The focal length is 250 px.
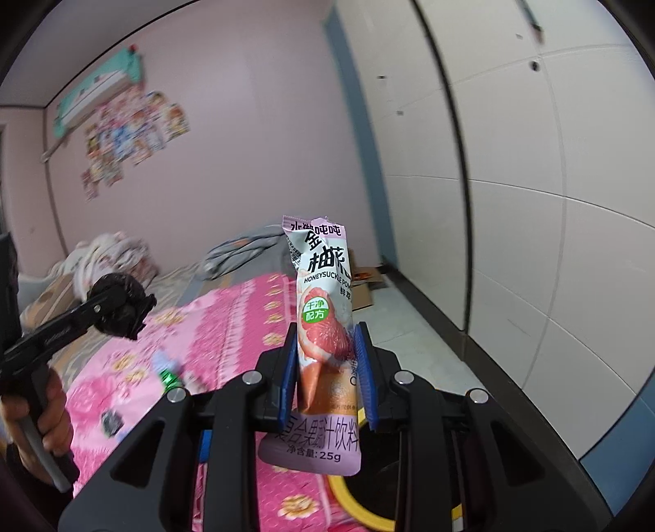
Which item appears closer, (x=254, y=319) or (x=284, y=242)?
(x=254, y=319)

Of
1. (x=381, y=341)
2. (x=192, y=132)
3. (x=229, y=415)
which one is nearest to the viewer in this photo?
(x=229, y=415)

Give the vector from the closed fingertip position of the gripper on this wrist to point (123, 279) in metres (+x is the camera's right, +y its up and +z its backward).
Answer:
(-0.199, 0.023, -0.052)

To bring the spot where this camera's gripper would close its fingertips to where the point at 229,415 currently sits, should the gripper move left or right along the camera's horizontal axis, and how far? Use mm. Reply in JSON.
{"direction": "left", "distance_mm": 29}

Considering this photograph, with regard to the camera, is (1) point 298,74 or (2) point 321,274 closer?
(2) point 321,274

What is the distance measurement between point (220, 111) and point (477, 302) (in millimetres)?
1933

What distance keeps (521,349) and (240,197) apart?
1837mm

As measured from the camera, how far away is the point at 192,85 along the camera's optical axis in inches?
51.53

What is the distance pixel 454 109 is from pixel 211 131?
1.60 m

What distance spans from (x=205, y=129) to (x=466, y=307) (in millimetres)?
1941

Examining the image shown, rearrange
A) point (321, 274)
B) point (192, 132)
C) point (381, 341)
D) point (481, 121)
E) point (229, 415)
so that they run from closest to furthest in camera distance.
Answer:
1. point (229, 415)
2. point (321, 274)
3. point (481, 121)
4. point (381, 341)
5. point (192, 132)

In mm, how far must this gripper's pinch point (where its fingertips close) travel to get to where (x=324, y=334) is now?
29

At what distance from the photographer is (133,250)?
1.45 metres

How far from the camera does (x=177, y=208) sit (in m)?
1.64

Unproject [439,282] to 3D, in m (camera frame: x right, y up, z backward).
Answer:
(0.519, -0.081, -1.109)

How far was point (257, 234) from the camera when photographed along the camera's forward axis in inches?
60.24

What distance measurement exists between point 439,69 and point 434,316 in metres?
1.15

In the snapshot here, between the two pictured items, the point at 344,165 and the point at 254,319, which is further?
the point at 344,165

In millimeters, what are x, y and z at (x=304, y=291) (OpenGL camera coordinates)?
(-12, -12, -120)

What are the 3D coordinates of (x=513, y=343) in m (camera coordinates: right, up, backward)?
(0.598, -0.253, -0.624)

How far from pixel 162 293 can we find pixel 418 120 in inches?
65.53

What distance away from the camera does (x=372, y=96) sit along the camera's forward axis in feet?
3.64

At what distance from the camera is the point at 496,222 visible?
0.61 metres

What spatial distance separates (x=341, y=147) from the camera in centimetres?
167.6

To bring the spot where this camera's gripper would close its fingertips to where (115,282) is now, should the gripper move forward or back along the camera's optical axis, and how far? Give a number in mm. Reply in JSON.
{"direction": "forward", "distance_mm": 42}

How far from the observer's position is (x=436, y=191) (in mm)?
899

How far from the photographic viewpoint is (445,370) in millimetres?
1016
